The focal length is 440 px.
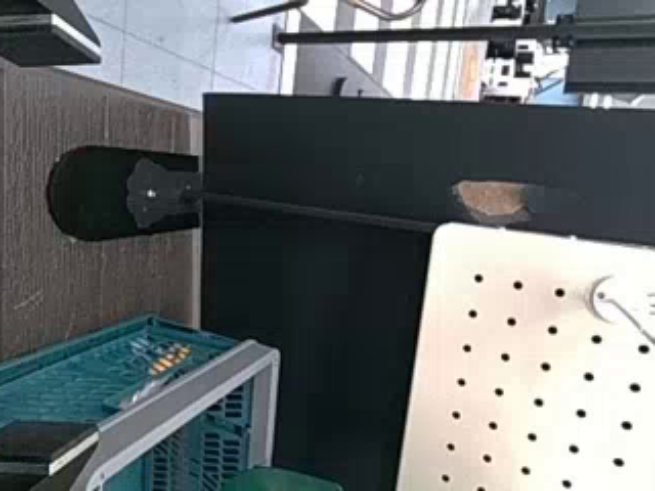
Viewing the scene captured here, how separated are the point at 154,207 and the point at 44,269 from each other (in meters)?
0.110

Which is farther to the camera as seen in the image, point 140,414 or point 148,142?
point 148,142

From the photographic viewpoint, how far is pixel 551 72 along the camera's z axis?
280.2cm

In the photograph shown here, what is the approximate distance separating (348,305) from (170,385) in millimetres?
204

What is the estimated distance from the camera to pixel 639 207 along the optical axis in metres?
0.377

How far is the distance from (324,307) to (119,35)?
106.7cm

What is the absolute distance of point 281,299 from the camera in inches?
19.03

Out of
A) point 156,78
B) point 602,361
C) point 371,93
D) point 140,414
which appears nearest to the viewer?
point 140,414

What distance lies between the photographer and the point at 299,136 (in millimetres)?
441

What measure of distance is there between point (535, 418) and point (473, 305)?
122 mm

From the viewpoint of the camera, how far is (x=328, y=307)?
1.543 ft

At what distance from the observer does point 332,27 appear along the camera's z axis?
2159 mm

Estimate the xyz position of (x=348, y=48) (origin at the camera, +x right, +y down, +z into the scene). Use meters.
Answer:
(0.123, -1.136, 2.533)

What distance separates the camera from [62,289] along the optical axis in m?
0.354

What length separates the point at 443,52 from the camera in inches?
162.44

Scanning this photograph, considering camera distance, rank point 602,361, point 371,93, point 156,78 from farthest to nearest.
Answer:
point 371,93 > point 156,78 > point 602,361

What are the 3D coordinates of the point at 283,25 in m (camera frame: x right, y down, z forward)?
(-0.187, -0.935, 1.867)

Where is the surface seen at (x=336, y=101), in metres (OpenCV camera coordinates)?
(0.009, -0.139, 0.424)

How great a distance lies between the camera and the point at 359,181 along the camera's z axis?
0.434 m

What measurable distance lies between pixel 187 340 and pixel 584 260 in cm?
36.6

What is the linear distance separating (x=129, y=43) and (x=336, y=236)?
1.053 m

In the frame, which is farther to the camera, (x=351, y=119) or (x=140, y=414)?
(x=351, y=119)

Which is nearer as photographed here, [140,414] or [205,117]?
[140,414]
